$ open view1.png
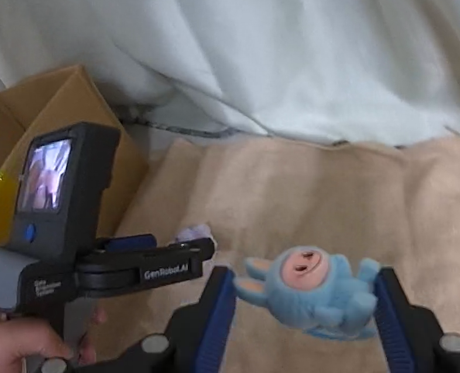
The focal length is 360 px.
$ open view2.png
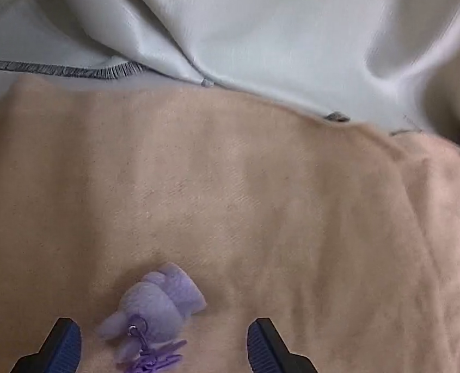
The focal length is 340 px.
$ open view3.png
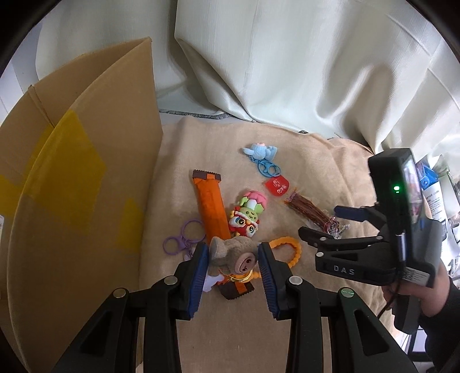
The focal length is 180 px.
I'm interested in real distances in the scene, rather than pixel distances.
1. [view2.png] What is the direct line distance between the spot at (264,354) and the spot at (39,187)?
Going straight from the spot at (264,354) to the spot at (39,187) covers 0.133 metres.
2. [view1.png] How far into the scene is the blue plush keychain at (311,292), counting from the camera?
The estimated depth of the blue plush keychain at (311,292) from the camera is 0.101 metres.
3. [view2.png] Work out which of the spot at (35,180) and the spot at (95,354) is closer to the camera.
From the camera's viewpoint, the closer of the spot at (35,180) and the spot at (95,354) is the spot at (95,354).
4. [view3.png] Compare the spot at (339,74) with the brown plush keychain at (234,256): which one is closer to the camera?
Weighing the spot at (339,74) against the brown plush keychain at (234,256) for camera distance, the nearer is the brown plush keychain at (234,256).
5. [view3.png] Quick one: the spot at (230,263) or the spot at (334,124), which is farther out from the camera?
Out of the spot at (334,124) and the spot at (230,263), the one further from the camera is the spot at (334,124).
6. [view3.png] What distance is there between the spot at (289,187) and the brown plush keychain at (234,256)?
The segment joining the spot at (289,187) and the brown plush keychain at (234,256) has a length of 0.165 metres.
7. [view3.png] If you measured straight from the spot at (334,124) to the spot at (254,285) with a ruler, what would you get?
Straight-line distance, the spot at (334,124) to the spot at (254,285): 0.321 metres.
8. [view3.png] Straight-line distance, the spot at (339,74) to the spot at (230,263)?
Going straight from the spot at (339,74) to the spot at (230,263) covers 0.319 metres.
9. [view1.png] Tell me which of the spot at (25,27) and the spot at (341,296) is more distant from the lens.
When the spot at (25,27) and the spot at (341,296) are compared by camera distance, the farther is the spot at (25,27).
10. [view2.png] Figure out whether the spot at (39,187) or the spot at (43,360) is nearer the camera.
Comparing how far the spot at (43,360) and the spot at (39,187) are from the camera, the nearer is the spot at (43,360).
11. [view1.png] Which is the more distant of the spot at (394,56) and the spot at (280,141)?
Ranking the spot at (394,56) and the spot at (280,141) by depth, the farther comes out as the spot at (280,141).
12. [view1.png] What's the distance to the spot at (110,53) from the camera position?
The distance between the lens and the spot at (110,53) is 0.386 metres.
